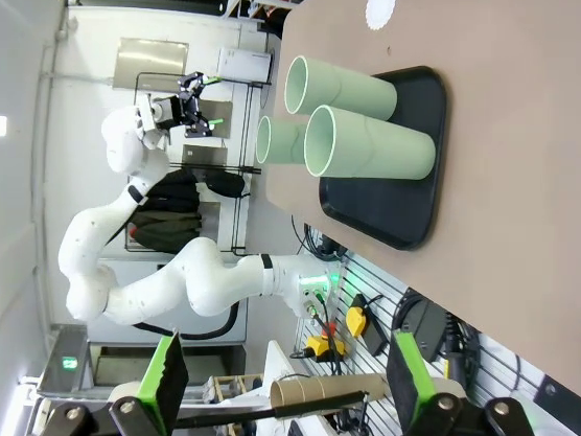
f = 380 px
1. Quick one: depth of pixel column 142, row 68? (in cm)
392.7
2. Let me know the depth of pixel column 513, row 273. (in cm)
35.4
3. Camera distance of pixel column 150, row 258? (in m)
4.113
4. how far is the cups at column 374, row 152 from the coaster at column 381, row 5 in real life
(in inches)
13.5
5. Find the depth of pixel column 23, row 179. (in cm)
336.5
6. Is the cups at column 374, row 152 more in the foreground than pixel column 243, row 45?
Yes
